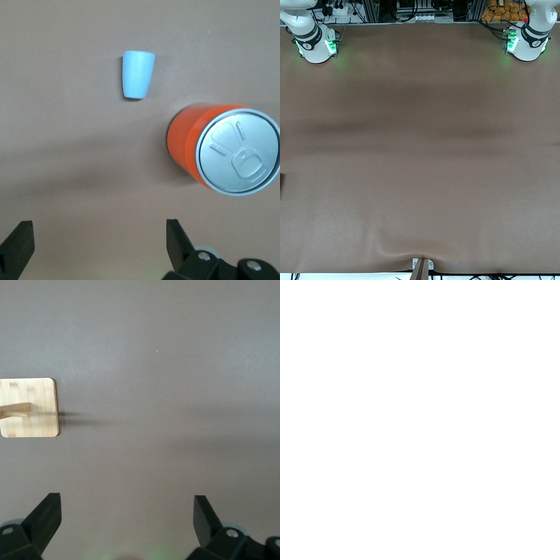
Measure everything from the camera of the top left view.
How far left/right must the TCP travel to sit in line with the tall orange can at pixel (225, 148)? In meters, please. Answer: right 0.214 m
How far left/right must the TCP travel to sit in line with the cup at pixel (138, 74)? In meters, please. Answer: right 0.070 m
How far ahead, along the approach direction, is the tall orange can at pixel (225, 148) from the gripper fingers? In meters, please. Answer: about 0.249 m
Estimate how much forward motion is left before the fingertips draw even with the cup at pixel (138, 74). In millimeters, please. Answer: about 404 mm
